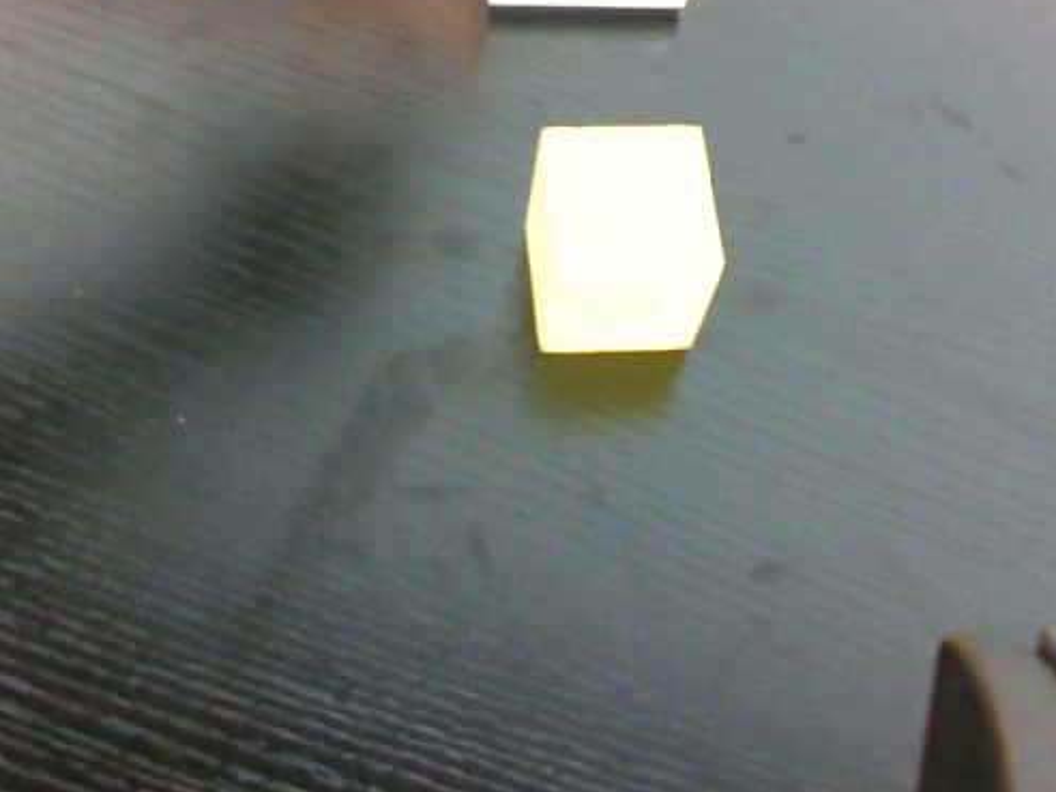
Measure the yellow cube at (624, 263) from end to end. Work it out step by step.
Actual span ≈ 5.2 cm
Edge pixels: (624, 125), (624, 353)
Span in pixels = 353 − 125 = 228 px
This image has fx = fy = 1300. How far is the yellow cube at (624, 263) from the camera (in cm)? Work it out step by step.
Depth = focal length × actual span ÷ span in pixels = 1300 × 5.2 ÷ 228 = 29.6 cm
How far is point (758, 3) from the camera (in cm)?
36.3
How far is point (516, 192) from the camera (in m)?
0.323
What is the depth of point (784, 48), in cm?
35.6
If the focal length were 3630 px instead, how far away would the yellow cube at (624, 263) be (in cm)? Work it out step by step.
Depth = focal length × actual span ÷ span in pixels = 3630 × 5.2 ÷ 228 = 82.8 cm
